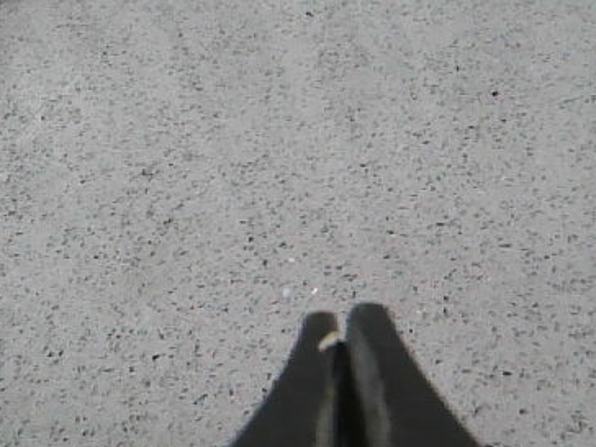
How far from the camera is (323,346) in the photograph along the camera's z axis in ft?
0.329

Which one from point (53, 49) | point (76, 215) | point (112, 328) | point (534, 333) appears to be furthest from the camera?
point (53, 49)

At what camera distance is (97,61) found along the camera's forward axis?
45.8cm

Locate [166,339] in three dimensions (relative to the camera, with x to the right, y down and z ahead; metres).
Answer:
(-0.051, 0.045, 0.323)

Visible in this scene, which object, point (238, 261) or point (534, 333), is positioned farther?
point (238, 261)

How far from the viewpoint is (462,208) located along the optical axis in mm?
332

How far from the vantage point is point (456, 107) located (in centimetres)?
37.1

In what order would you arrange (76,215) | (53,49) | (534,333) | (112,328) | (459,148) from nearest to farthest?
1. (534,333)
2. (112,328)
3. (459,148)
4. (76,215)
5. (53,49)

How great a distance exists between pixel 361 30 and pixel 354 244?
0.146 m

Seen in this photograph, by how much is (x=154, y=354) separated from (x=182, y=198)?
80 mm

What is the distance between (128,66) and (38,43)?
71 millimetres

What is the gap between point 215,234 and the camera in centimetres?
35.3

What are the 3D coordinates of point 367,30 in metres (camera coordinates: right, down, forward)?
(0.037, -0.103, 0.424)

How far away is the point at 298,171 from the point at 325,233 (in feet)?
0.132

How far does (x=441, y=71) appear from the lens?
15.34 inches

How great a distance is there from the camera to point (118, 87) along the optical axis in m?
0.437

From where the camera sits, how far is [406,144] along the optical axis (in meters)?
0.363

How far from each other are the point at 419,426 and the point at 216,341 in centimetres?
24.0

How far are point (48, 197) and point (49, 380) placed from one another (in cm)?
10.2

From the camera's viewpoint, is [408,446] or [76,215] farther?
[76,215]

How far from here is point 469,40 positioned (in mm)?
401

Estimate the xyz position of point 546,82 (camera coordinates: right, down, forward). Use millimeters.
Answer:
(116, -66, 369)
